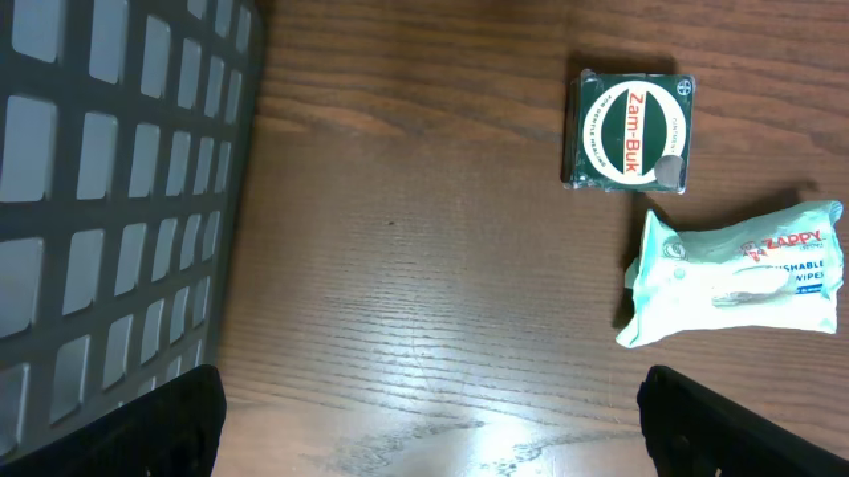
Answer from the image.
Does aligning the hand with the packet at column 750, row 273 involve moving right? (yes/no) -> yes
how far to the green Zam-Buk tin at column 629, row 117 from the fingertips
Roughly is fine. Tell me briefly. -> About 0.20 m straight-line.
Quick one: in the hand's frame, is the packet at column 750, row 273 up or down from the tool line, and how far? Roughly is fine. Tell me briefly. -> Move the gripper 0.04 m down.
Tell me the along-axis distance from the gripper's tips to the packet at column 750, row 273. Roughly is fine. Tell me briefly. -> 0.12 m from the fingertips.
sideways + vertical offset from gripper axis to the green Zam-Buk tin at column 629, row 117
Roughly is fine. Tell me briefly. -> You'd move 0.11 m to the right and 0.03 m up.
